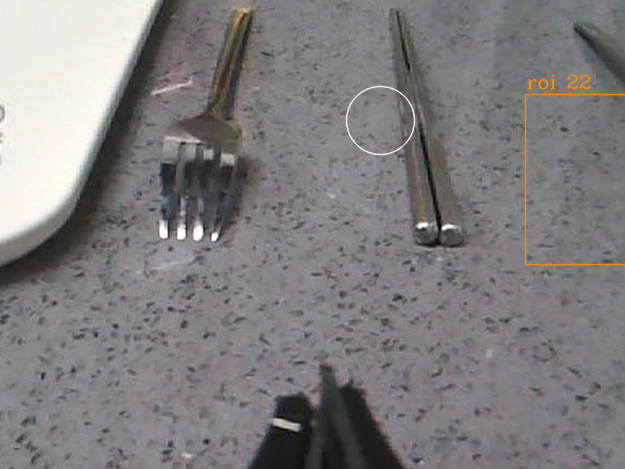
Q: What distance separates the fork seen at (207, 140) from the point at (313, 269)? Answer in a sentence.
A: The vector from the fork seen at (207, 140) to the point at (313, 269) has a length of 5.5 centimeters.
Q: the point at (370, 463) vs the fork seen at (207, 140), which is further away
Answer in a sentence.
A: Comparing how far the point at (370, 463) and the fork seen at (207, 140) are from the camera, the farther is the fork seen at (207, 140).
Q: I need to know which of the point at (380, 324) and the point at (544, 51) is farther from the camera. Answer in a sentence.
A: Between the point at (544, 51) and the point at (380, 324), the one that lies farther from the camera is the point at (544, 51).
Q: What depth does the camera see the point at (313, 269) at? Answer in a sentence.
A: The estimated depth of the point at (313, 269) from the camera is 22.1 centimeters.
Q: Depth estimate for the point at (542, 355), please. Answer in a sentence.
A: The point at (542, 355) is at a depth of 19.9 centimeters.
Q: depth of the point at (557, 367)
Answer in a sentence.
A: Looking through the camera, the point at (557, 367) is about 19.6 centimeters away.
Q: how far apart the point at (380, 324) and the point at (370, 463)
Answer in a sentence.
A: The distance from the point at (380, 324) to the point at (370, 463) is 11.4 centimeters.
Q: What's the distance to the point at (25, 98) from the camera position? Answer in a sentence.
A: Relative to the camera, the point at (25, 98) sits at a depth of 29.0 centimeters.
